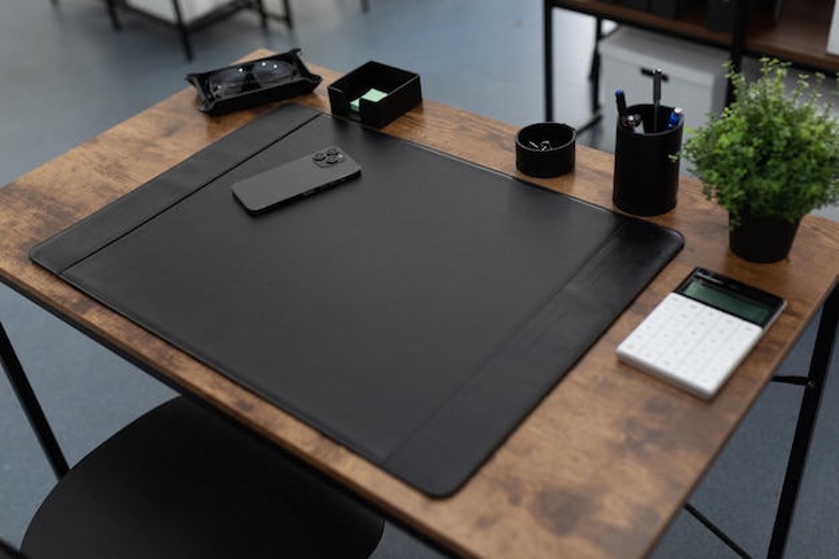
### Estimate the camera's range to the black pen tray seen at (255, 89).
about 5.9ft

### distance camera the black plant pot seen at (763, 237)
about 4.7ft

### Tell me the distance from the viewpoint to the pen holder seen at (646, 162).
about 4.8ft

